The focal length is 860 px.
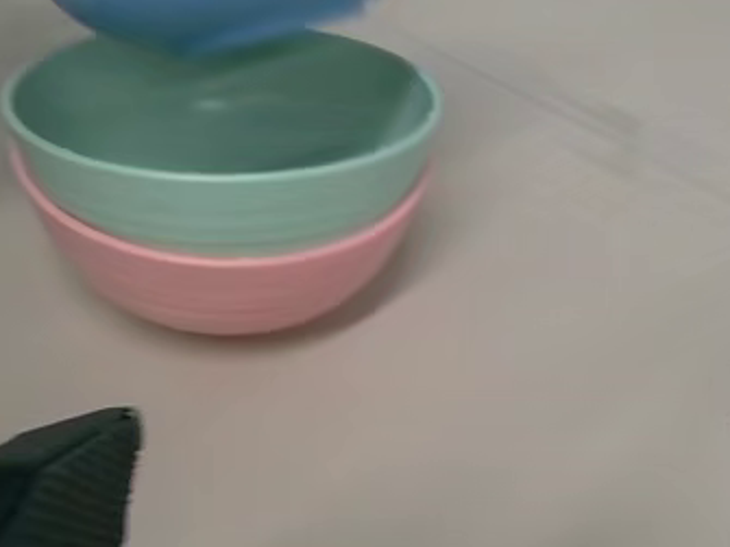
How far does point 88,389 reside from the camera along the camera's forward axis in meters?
0.267

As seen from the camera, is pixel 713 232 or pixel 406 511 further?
pixel 713 232

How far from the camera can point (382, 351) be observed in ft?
0.965

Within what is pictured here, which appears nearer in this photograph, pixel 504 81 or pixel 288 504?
pixel 288 504

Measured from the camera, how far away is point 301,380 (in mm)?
280

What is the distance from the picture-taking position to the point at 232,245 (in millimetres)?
243

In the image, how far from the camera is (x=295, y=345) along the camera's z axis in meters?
0.291

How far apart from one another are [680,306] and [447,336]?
0.324 ft

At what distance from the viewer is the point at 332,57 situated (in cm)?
32.8

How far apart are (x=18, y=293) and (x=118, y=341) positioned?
43 mm

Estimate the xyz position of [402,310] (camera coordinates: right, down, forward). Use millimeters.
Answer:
(13, 14, 311)

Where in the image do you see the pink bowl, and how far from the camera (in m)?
[225, 275], 0.249 m

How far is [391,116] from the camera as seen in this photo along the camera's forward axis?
0.318 m

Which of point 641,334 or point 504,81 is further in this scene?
point 504,81

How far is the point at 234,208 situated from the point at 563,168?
0.206 metres

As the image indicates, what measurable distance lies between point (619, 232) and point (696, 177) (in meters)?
0.067

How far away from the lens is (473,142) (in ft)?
1.323

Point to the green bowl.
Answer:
[249, 144]

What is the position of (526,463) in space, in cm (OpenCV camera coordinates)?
(5.0, 5.9, 26.5)
